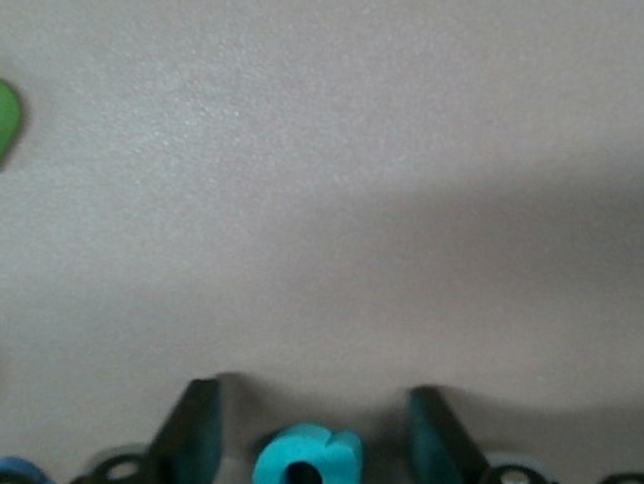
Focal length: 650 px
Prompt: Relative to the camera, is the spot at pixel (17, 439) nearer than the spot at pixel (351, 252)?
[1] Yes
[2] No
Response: 2

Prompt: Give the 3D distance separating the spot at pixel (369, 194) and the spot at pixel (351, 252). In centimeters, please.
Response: 1.5 cm.

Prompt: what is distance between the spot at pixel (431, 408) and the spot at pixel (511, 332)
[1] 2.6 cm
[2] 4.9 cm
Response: 1

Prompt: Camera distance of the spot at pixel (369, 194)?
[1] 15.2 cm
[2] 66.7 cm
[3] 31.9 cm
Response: 1

